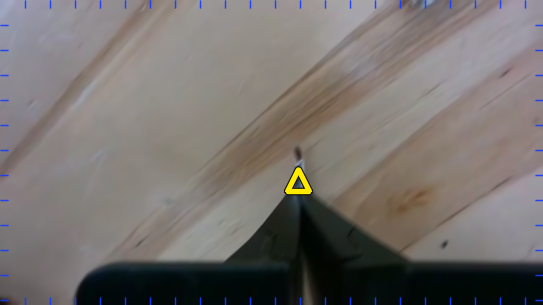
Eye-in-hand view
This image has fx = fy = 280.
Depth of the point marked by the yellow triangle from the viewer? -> Around 11 cm.
